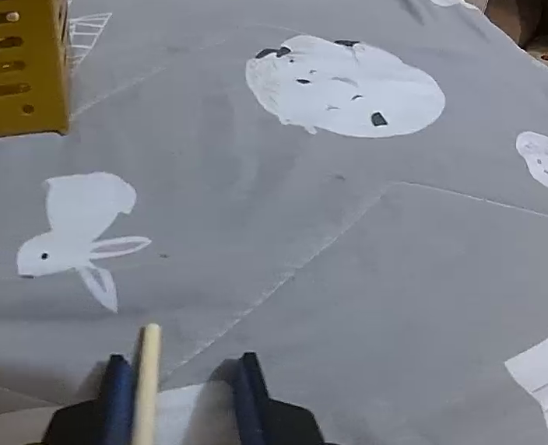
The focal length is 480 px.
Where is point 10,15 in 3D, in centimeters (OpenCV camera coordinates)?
(-9.1, -7.7, 14.1)

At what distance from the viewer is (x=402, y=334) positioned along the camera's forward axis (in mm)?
144

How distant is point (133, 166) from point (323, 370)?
10.0 cm

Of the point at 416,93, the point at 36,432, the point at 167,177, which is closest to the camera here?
the point at 36,432

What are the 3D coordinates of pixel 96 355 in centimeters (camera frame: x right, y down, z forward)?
(-4.7, 3.6, 12.0)

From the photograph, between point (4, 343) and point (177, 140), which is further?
point (177, 140)

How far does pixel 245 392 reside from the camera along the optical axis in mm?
104

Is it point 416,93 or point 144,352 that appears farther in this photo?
point 416,93

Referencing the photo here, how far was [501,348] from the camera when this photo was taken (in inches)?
5.78

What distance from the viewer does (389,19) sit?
1.042 ft

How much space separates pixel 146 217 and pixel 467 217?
0.127 meters

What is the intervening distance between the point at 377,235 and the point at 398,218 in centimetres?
1.5

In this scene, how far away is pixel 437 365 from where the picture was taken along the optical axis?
139 mm

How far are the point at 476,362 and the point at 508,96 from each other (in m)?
0.203

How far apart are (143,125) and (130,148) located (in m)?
0.016

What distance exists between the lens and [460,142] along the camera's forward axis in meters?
0.224

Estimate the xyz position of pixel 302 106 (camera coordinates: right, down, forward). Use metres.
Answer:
(0.014, -0.052, 0.215)

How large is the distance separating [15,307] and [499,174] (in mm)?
211

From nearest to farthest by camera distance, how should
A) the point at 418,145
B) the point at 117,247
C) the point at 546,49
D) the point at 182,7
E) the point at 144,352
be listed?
the point at 144,352, the point at 117,247, the point at 418,145, the point at 182,7, the point at 546,49

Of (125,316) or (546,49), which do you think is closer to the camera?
(125,316)

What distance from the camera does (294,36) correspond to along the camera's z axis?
26.6 cm

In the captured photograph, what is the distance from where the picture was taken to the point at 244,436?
0.097 metres

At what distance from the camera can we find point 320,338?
0.138m
